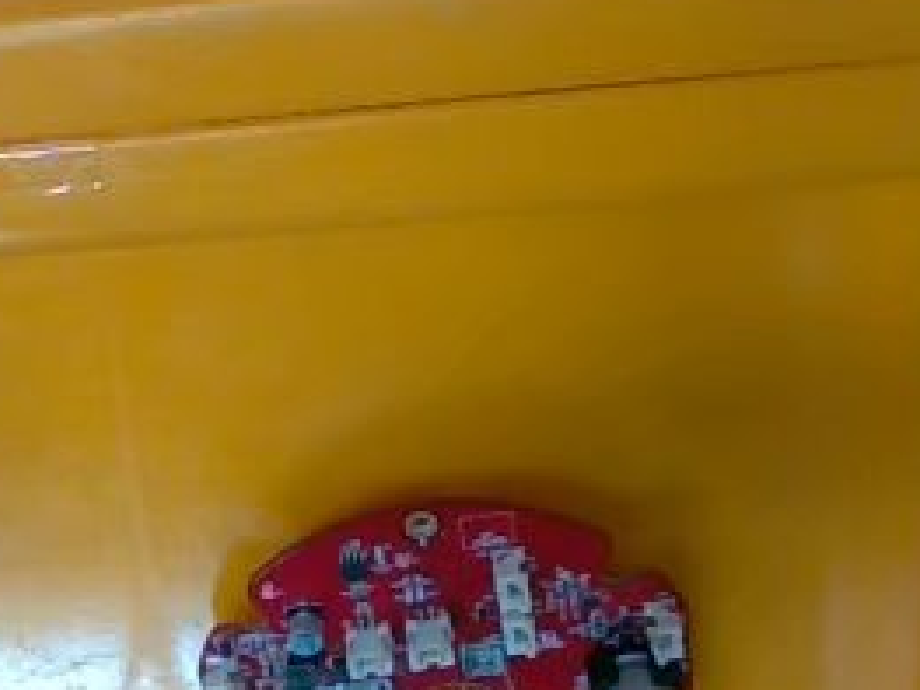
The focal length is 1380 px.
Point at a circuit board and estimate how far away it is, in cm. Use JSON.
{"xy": [355, 635], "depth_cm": 25.1}
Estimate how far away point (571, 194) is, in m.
0.172
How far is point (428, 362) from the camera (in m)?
0.247
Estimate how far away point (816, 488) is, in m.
0.257
